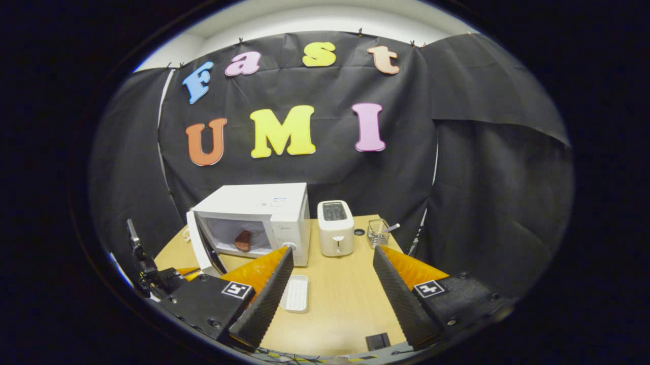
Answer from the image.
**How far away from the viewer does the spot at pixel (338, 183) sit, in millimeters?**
902mm.

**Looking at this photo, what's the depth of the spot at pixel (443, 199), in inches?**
30.8in.

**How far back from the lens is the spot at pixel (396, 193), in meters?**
0.936m.

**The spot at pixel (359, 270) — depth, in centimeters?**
49.2cm.

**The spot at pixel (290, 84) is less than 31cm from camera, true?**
No.

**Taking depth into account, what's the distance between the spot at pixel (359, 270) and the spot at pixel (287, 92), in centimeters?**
102.3cm.

